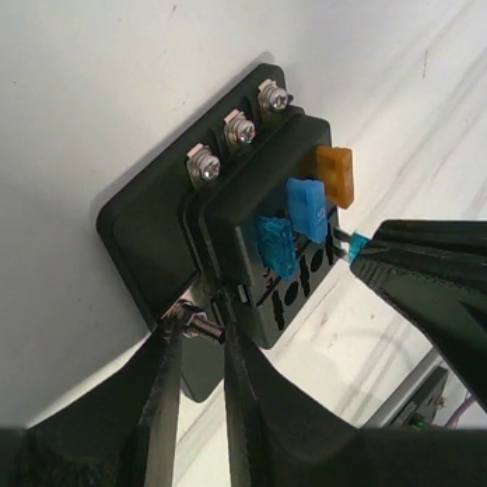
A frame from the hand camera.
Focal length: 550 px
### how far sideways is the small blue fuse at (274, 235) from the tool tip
25mm right

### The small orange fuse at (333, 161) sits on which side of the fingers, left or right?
right

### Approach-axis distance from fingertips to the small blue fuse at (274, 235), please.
13mm

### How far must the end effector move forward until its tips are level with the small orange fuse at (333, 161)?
36mm

